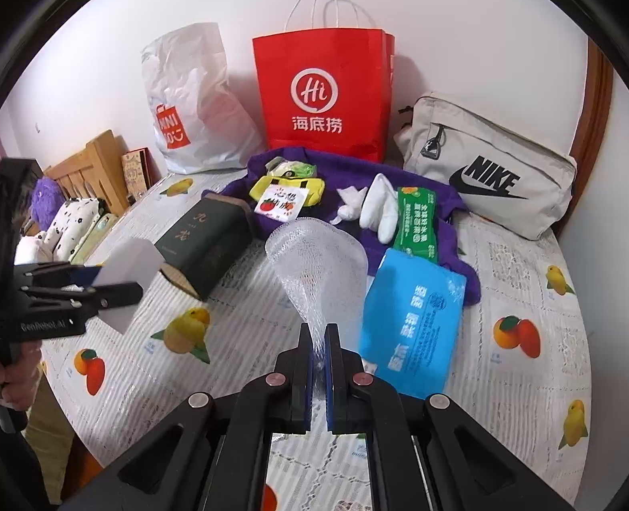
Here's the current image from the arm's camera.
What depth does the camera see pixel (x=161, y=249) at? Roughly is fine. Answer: ~24 cm
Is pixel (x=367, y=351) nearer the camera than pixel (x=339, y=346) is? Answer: no
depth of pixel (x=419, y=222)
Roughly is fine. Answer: ~29 cm
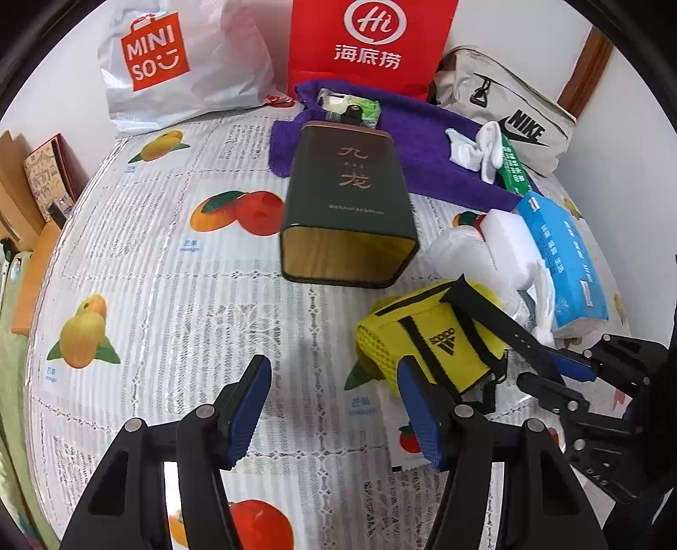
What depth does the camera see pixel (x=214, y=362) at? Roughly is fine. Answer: ~15 cm
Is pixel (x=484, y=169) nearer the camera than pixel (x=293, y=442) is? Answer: no
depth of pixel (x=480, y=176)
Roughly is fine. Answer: ~29 cm
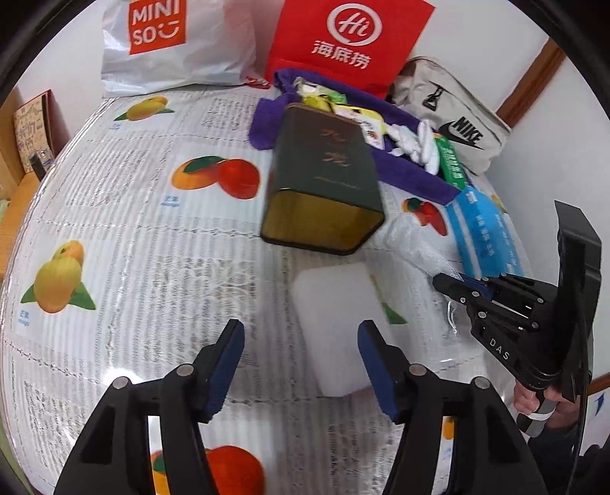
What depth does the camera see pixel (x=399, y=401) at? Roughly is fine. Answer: ~6 cm
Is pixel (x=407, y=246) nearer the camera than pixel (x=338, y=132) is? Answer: no
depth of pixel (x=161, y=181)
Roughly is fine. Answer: ~17 cm
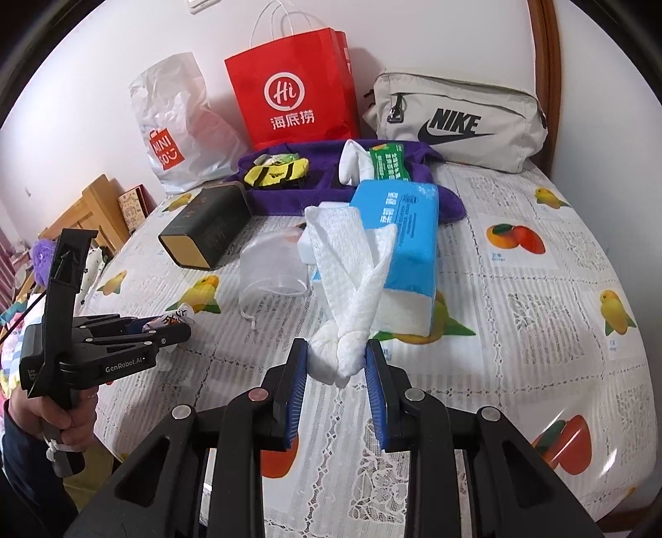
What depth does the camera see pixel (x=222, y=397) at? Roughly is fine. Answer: ~18 cm
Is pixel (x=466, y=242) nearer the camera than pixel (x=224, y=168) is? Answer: yes
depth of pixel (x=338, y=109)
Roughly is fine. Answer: ~40 cm
